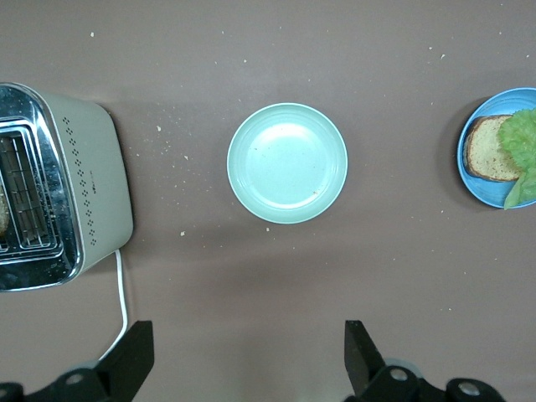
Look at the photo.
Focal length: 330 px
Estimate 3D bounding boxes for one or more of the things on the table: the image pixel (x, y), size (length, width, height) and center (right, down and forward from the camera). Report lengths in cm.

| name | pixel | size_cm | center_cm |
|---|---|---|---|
| blue plate | [287, 162] | [19.4, 19.2, 2.1] | [3.2, -6.1, 54.7] |

